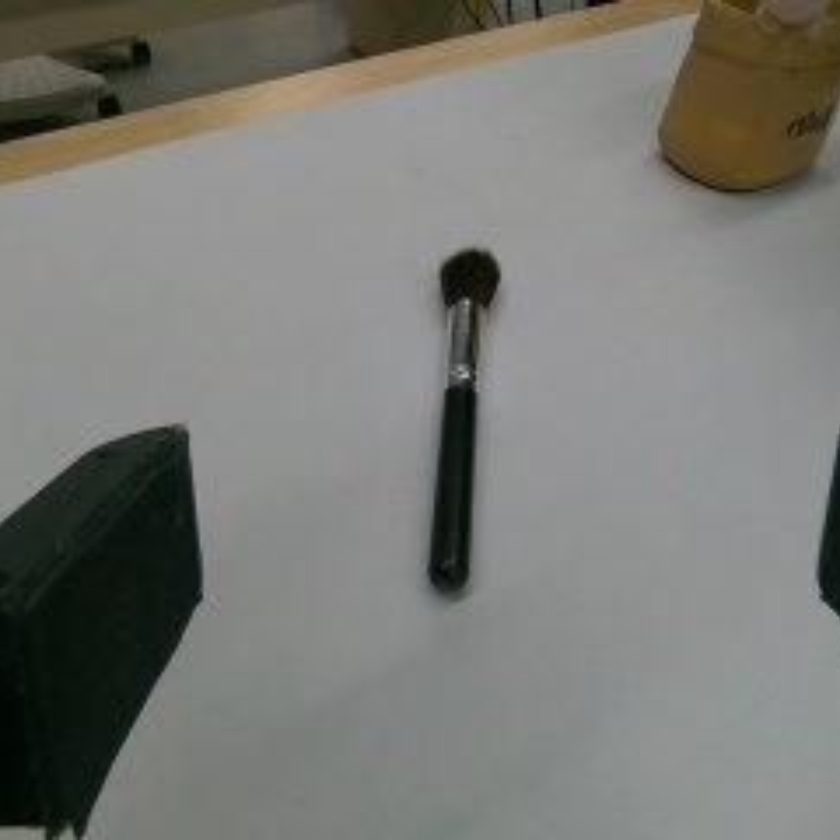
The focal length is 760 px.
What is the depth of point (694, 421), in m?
0.260
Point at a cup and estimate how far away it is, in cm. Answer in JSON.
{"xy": [761, 96], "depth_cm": 33.7}
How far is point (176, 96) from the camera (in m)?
1.831
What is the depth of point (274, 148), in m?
0.398
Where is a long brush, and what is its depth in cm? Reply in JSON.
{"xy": [453, 421], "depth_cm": 24.4}
